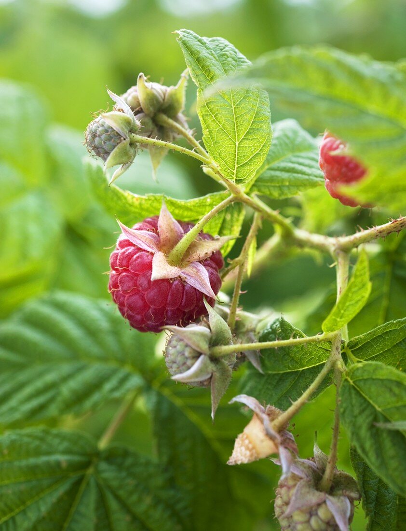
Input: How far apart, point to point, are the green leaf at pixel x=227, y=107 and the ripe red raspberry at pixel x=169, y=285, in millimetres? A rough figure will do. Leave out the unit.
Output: 35
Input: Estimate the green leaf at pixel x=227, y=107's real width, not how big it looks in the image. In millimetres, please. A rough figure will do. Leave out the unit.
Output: 13
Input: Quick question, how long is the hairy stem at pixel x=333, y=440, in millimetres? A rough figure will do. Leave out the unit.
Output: 21
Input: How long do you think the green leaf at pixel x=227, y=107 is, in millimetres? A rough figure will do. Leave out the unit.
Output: 30
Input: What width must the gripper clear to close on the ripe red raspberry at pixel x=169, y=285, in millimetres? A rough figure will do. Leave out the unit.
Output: 21
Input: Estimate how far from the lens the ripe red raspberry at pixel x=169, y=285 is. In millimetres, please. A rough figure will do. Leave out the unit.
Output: 162
